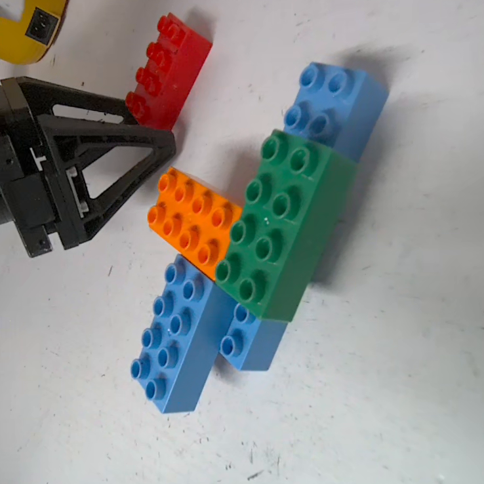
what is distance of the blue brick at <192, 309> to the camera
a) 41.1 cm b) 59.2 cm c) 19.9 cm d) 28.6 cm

c)

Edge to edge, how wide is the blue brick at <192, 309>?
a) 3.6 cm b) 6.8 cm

a)

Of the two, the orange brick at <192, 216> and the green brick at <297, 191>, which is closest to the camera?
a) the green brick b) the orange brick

a)

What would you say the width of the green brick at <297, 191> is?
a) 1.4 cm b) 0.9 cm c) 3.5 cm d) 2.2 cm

c)

